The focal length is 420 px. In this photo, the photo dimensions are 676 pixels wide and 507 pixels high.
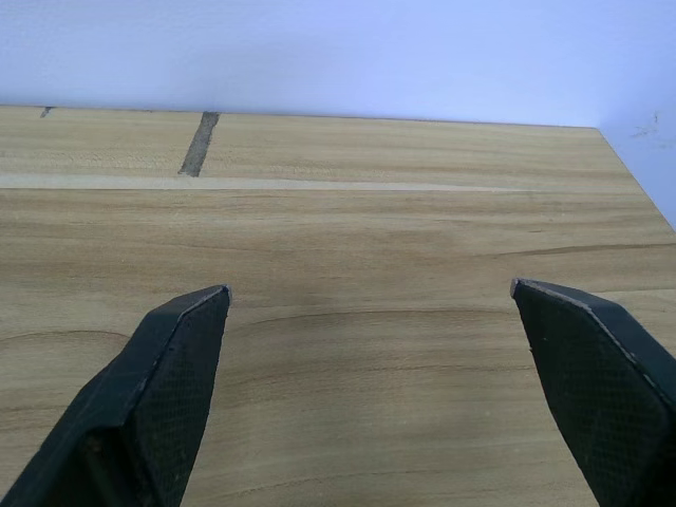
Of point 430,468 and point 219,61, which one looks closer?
point 430,468

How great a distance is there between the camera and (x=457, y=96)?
0.791ft

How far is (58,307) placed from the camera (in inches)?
5.50

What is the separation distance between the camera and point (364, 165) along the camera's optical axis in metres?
0.204

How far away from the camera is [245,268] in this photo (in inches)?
6.21

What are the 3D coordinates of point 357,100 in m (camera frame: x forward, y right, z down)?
(0.236, 0.011, -0.090)

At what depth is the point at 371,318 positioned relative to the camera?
15.2 cm

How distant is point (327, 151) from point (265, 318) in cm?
9.8

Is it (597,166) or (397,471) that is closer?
(397,471)

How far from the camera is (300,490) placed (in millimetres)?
118

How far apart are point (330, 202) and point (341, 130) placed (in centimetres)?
5.3

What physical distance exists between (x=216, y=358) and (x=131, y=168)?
12.8 centimetres

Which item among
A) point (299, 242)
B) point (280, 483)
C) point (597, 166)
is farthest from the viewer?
point (597, 166)

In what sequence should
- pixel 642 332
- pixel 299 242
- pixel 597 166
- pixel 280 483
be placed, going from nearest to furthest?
pixel 642 332, pixel 280 483, pixel 299 242, pixel 597 166

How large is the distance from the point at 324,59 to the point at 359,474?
0.640ft

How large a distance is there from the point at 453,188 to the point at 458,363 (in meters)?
0.093

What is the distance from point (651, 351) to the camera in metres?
0.065

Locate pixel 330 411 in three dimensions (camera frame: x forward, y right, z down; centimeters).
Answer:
(13.1, -0.3, 4.9)

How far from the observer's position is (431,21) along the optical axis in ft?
0.677

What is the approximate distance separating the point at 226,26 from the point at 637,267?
229 mm

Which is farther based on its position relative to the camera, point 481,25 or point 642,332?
point 481,25

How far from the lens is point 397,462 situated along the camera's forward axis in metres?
0.125

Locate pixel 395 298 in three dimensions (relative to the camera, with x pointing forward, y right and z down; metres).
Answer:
(0.159, 0.022, 0.016)
